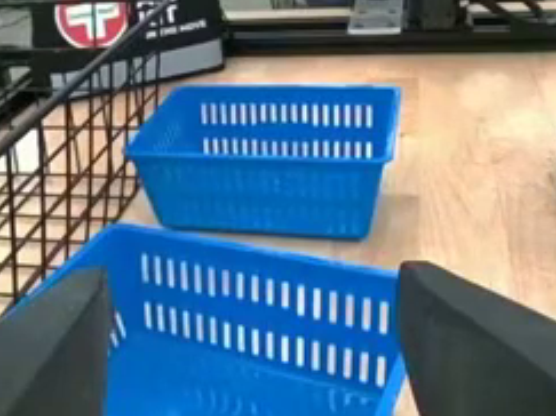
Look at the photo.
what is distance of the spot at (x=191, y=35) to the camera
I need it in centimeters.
65.9
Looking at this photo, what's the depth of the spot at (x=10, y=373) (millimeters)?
69
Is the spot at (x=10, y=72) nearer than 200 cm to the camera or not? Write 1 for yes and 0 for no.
1
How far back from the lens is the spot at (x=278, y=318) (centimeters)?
32.3
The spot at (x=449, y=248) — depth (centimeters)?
42.0
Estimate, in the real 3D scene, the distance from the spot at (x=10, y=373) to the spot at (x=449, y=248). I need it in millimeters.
371
